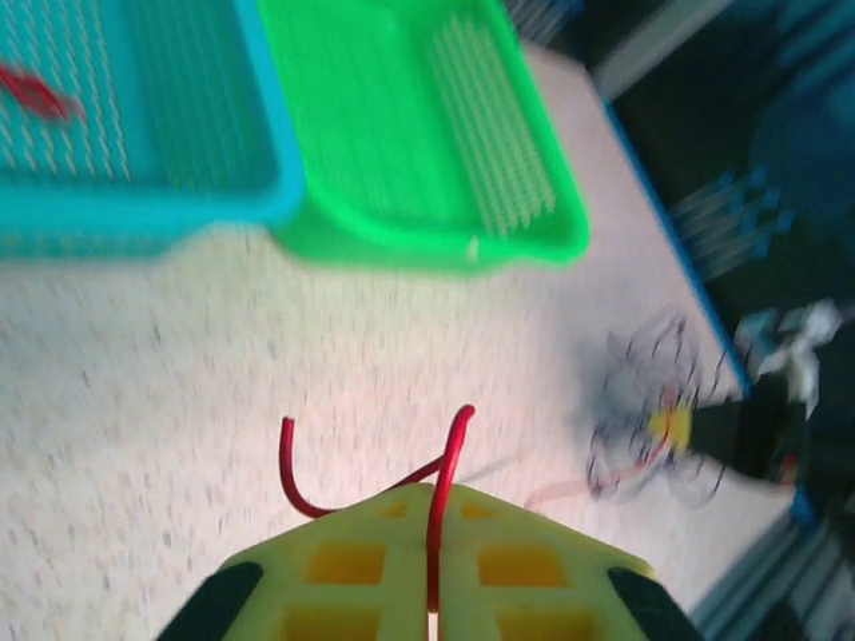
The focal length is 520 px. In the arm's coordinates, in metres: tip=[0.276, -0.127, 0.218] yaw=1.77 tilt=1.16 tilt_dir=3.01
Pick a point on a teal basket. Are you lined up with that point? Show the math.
Teal basket: pixel (182, 146)
Spot straight below the gripper: (167, 593)
Gap right in the picture ~ -0.061 m, ignoring height (the point only appears right of the landing spot because of the viewpoint)
Gap up in the picture ~ 0.224 m
Picture right, in the arm's axes = (cos(yaw), sin(yaw)) = (cos(1.77), sin(1.77)) = (-0.198, 0.980)
Picture up, in the arm's axes = (-sin(yaw), cos(yaw)) = (-0.980, -0.198)
Move = gap right * picture right + gap up * picture up = -0.061 * (-0.198, 0.980) + 0.224 * (-0.980, -0.198) = (-0.207, -0.104) m
Goal = tip + move = (0.276, -0.127) + (-0.207, -0.104) = (0.069, -0.231) m
Distance to move = sqrt((-0.207)**2 + (-0.104)**2) = 0.232 m
Lined up (within 0.02 m)? 0.232 >= 0.02, so no
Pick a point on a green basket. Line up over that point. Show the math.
Green basket: pixel (434, 160)
Spot straight below the gripper: (167, 593)
Gap right in the picture ~ 0.135 m
Gap up in the picture ~ 0.371 m
Picture right, in the arm's axes = (cos(yaw), sin(yaw)) = (cos(1.77), sin(1.77)) = (-0.198, 0.980)
Picture up, in the arm's axes = (-sin(yaw), cos(yaw)) = (-0.980, -0.198)
Move = gap right * picture right + gap up * picture up = 0.135 * (-0.198, 0.980) + 0.371 * (-0.980, -0.198) = (-0.390, 0.059) m
Goal = tip + move = (0.276, -0.127) + (-0.390, 0.059) = (-0.114, -0.068) m
Distance to move = sqrt((-0.390)**2 + 0.059**2) = 0.394 m
Lined up before the move (within 0.02 m)? 0.394 >= 0.02, so no
